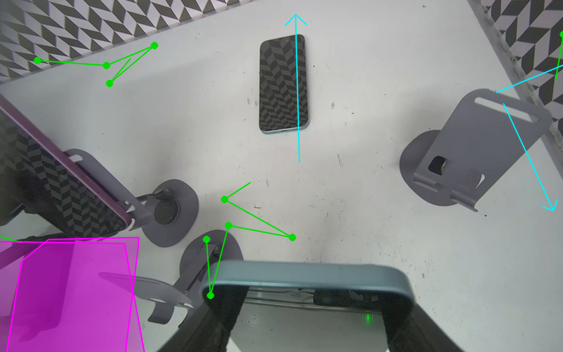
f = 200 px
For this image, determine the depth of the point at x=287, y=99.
27.8 cm
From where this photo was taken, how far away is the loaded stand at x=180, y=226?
26.2 cm
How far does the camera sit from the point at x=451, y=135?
16.6 cm
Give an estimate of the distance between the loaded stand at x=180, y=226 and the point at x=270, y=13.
35.6 cm
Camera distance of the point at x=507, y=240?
20.7 cm
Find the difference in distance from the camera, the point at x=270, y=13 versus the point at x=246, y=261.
27.1 cm
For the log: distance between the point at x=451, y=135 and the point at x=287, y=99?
19.6 cm
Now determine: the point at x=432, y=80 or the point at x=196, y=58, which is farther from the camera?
The point at x=196, y=58
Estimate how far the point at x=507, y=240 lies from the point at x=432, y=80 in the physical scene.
19.8 cm
